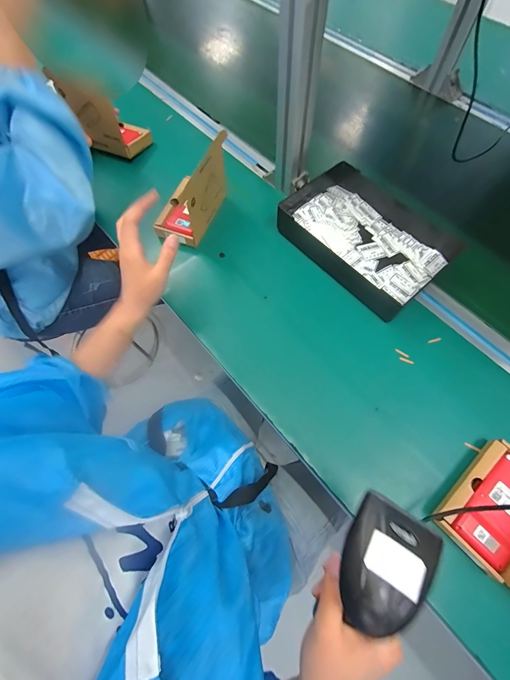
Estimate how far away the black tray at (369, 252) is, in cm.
51.1
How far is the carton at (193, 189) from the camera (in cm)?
51.4
